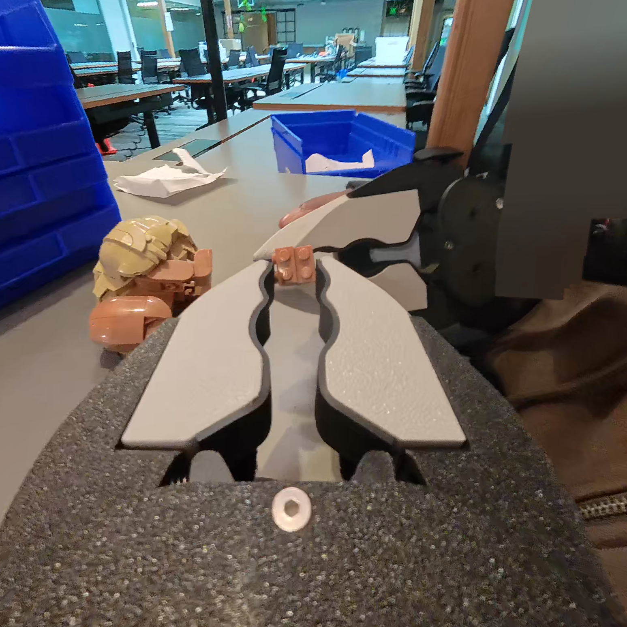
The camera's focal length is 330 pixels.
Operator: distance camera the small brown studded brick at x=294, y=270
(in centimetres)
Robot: 13.5
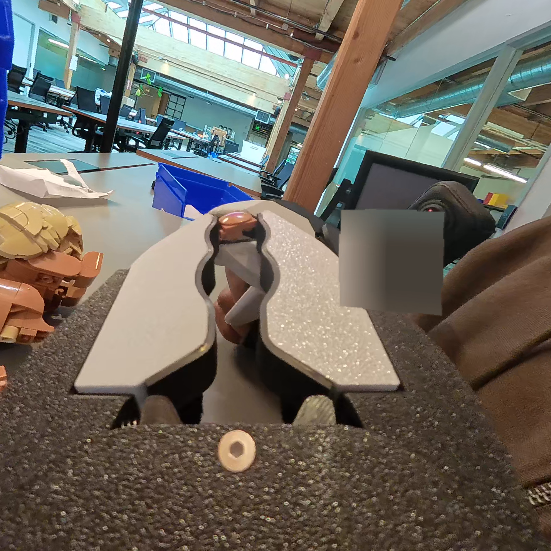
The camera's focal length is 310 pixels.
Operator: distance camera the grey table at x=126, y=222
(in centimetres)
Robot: 43.8
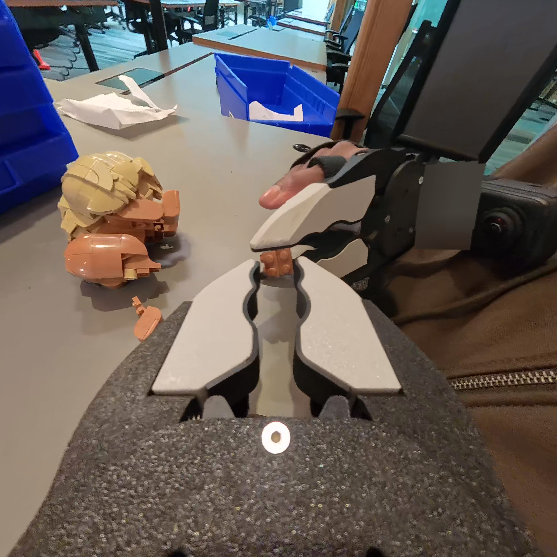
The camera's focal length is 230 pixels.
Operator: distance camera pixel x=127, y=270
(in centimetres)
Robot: 17.0
